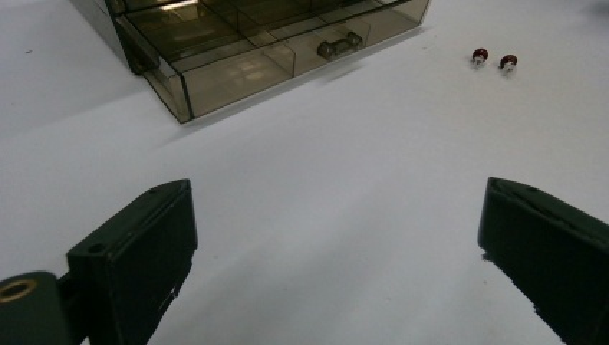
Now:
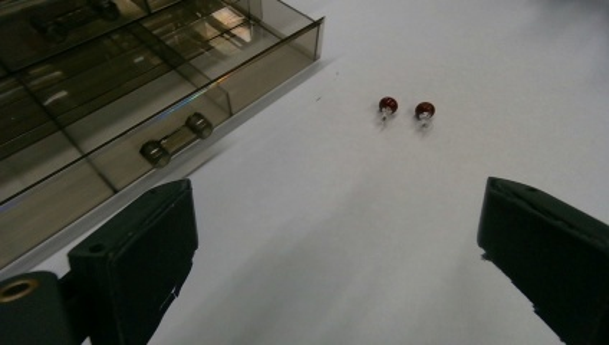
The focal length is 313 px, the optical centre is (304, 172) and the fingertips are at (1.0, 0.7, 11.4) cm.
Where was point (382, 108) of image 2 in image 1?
[475, 57]
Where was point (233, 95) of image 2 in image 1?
[373, 29]
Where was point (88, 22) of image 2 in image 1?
out of view
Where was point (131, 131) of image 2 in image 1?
[309, 32]
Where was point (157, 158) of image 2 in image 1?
[329, 55]
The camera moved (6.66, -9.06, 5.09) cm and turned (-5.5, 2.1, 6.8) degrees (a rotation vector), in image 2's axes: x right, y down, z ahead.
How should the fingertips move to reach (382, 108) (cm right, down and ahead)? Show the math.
Same point in image 1: (475, 57)
Lens distortion: small
Corrected for the turn = (475, 57) rotated by (5.5, -2.1, -6.8) degrees = (451, 5)
Parallax in y = 5 - 108 = -103 px
Pixels from centre = 5 - 172 = -167 px
Depth = (focal length * move down - pixels from centre * move ahead) / parallax = (313 * (-9.06) - (-167) * 5.09) / (-103) = (-2835.78 - (-850.03)) / (-103) = -1985.75 / (-103) = 19.3 cm
Right of the camera = (x - centre x) * depth / focal length = (382 - 304) * 19.3 / 313 = 4.8 cm
Down from the camera = (y - centre y) * depth / focal length = (108 - 172) * 19.3 / 313 = -3.9 cm
Offset = (right, down, depth) - fingertips = (4.8, -3.9, 19.3) - (1.0, 0.7, 11.4) = (3.8, -4.6, 7.9) cm
Between the fingers? no
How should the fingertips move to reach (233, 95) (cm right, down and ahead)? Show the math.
Same point in image 1: (373, 29)
Lens distortion: small
Corrected for the turn = (373, 29) rotated by (5.5, -2.1, -6.8) degrees = (344, -15)
Parallax in x = 344 - 233 = 111 px
Pixels from centre = 344 - 304 = 40 px
Depth = (focal length * move right - pixels from centre * move ahead) / parallax = (313 * 6.66 - 40 * 5.09) / 111 = (2084.58 - 203.6) / 111 = 1880.98 / 111 = 16.9 cm
Right of the camera = (x - centre x) * depth / focal length = (233 - 304) * 16.9 / 313 = -3.8 cm
Down from the camera = (y - centre y) * depth / focal length = (95 - 172) * 16.9 / 313 = -4.2 cm
Offset = (right, down, depth) - fingertips = (-3.8, -4.2, 16.9) - (1.0, 0.7, 11.4) = (-4.8, -4.9, 5.5) cm
Between the fingers? no
